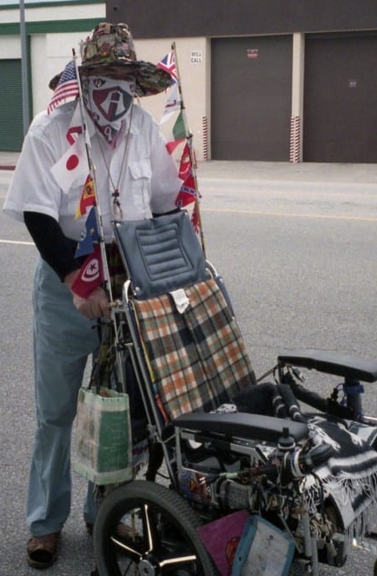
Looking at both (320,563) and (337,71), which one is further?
(337,71)

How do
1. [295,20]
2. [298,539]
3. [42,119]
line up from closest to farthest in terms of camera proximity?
1. [298,539]
2. [42,119]
3. [295,20]

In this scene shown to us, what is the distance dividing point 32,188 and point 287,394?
3.85ft

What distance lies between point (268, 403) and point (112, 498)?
0.67m

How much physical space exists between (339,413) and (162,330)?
28.1 inches

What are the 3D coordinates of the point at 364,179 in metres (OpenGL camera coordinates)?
(4.44, 2.75, -21.57)

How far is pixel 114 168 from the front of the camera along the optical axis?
3.24 m

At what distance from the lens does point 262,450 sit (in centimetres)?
267

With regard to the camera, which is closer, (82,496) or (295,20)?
(82,496)

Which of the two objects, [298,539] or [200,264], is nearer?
[298,539]

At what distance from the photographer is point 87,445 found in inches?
117

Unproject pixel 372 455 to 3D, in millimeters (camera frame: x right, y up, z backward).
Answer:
(595, -542, -2792)

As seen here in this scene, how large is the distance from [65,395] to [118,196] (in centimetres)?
80

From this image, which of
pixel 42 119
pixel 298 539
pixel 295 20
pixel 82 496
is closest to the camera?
pixel 298 539

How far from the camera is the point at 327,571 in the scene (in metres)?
3.31

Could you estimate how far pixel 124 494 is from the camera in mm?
2906

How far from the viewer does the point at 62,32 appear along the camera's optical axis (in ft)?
105

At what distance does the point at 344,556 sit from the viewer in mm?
2728

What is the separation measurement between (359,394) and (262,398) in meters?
0.35

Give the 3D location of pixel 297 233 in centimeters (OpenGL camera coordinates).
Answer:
(138, 69, -1083)

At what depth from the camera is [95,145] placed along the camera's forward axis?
3.20 m

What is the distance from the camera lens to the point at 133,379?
3.22 m

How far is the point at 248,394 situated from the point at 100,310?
636 millimetres
